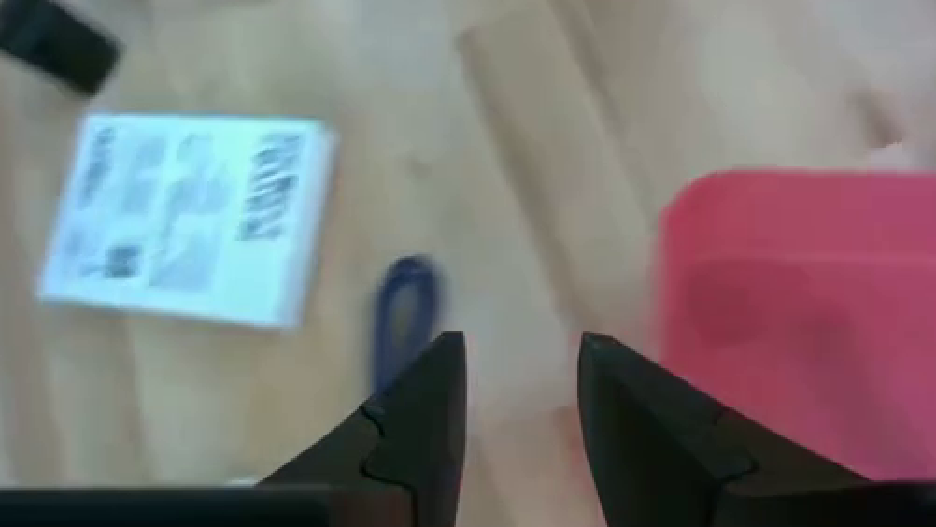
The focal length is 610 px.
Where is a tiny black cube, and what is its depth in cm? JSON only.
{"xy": [49, 36], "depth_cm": 26.1}
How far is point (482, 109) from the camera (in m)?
0.243
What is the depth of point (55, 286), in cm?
25.1
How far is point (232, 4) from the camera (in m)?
0.281
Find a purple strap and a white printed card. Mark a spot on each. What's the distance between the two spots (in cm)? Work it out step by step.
Purple strap: pixel (410, 309), depth ≈ 23.5 cm
White printed card: pixel (187, 217), depth ≈ 24.3 cm
Difference across the image ≈ 9.7 cm
Depth difference = 24.3 - 23.5 = 0.8 cm
Straight-line distance = √(difference across the image² + depth difference²) = √(9.7² + 0.8²) = 9.7 cm
